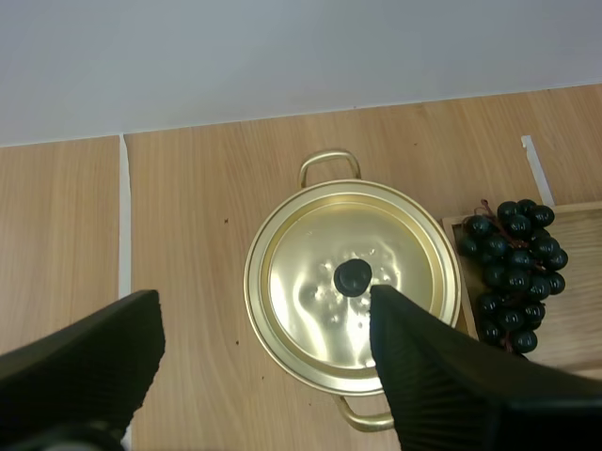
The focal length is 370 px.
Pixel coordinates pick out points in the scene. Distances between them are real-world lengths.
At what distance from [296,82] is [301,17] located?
0.266 ft

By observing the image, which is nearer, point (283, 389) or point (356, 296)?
point (356, 296)

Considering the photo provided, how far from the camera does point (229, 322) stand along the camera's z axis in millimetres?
354

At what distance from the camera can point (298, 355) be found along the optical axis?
280 millimetres

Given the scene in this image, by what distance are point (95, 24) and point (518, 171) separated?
16.88 inches

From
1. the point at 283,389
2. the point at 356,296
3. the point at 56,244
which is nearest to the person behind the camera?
the point at 356,296

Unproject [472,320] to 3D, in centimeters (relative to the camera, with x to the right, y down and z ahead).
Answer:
(15.1, 8.9, 33.3)

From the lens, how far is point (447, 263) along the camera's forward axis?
0.981 feet

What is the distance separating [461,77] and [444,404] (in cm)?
40.9

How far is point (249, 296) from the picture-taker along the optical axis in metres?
0.291

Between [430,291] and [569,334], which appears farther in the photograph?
[569,334]

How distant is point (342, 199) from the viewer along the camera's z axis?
0.320 metres

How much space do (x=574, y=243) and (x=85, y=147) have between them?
0.536 m

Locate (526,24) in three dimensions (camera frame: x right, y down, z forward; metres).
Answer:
(0.201, -0.184, 0.333)

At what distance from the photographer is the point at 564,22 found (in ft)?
1.106

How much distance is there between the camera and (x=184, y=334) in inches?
13.76

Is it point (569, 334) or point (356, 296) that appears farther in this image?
point (569, 334)

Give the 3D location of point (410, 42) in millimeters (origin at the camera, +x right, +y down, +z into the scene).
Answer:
(96, -169, 337)

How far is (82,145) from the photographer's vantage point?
0.409 meters

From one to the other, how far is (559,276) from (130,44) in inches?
16.34

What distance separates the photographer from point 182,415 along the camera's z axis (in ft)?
1.077

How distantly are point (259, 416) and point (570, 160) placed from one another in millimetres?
429

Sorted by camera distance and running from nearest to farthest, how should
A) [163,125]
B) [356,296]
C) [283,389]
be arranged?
1. [356,296]
2. [283,389]
3. [163,125]
